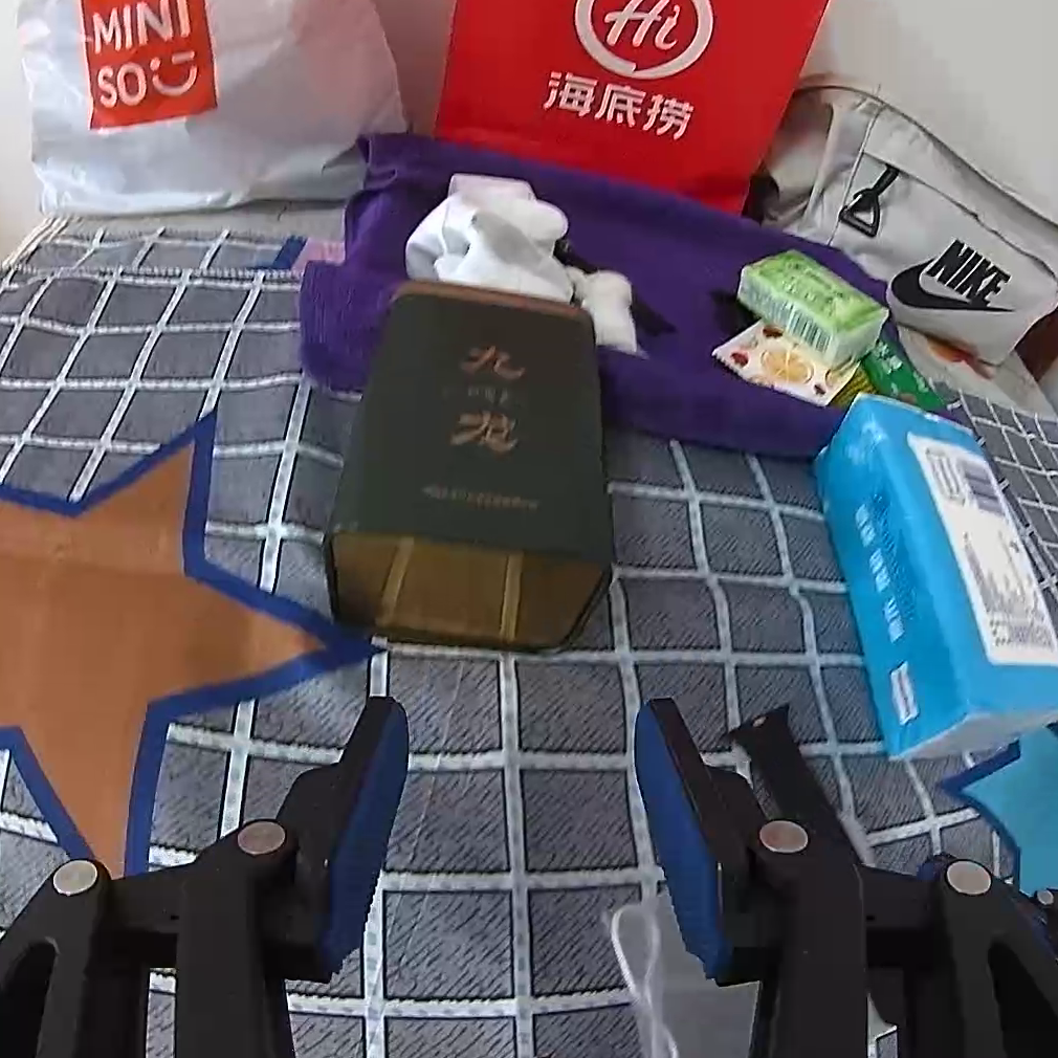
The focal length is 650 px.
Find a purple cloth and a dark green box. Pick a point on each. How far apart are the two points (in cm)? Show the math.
Purple cloth: pixel (685, 251), depth ≈ 40.1 cm
Dark green box: pixel (469, 526), depth ≈ 16.9 cm
Gap across the image ≈ 23.7 cm
Depth gap = 40.1 - 16.9 = 23.2 cm
Distance = √(gap across the image² + depth gap²) = √(23.7² + 23.2²) = 33.2 cm
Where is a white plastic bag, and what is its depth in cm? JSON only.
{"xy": [202, 43], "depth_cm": 21.7}
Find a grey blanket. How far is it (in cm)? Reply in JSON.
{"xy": [103, 351], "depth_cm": 25.4}
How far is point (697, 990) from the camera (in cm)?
16.3
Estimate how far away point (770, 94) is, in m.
0.325
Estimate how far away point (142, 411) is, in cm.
24.0
